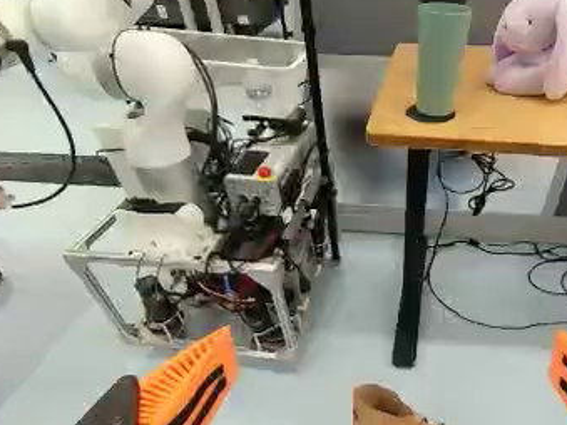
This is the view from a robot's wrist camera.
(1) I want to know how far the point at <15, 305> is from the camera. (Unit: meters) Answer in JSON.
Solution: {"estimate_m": 1.53}
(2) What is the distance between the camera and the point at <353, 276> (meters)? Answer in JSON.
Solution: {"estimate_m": 1.35}
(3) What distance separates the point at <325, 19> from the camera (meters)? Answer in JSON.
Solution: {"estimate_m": 1.23}
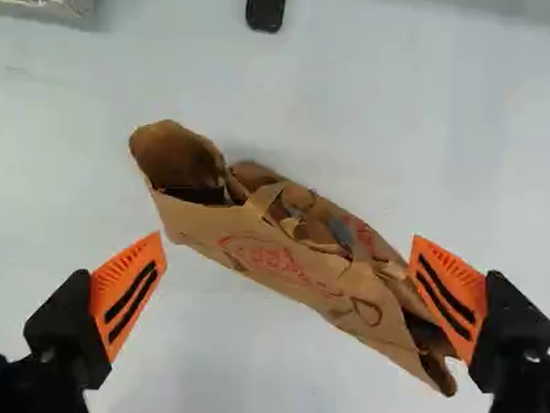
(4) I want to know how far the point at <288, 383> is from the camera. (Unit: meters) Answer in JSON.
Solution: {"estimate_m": 0.63}
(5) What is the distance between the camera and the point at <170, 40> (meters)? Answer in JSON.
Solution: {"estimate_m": 0.54}
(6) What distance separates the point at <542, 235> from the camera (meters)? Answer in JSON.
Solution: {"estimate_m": 0.59}
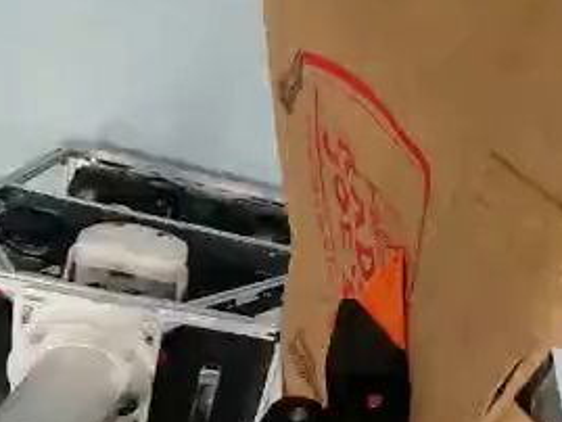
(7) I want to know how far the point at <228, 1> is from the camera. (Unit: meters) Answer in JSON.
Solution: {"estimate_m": 1.10}
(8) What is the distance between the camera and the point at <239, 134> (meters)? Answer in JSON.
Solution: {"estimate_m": 1.23}
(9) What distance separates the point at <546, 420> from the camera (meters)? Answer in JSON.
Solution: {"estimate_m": 0.11}
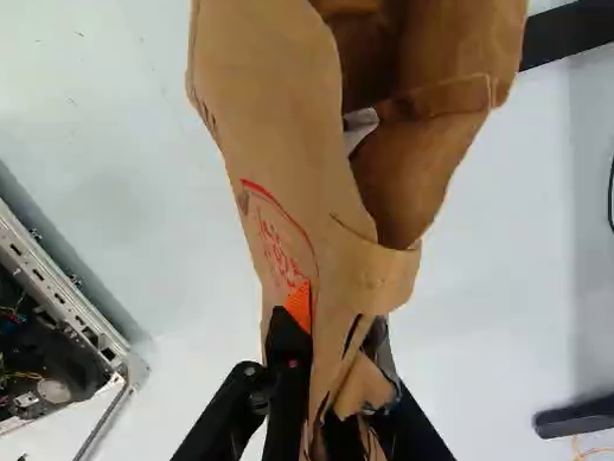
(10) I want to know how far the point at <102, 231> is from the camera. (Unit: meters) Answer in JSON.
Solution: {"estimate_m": 0.52}
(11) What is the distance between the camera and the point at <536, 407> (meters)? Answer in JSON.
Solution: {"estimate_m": 0.66}
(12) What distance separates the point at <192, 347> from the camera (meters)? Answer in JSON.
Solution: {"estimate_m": 0.61}
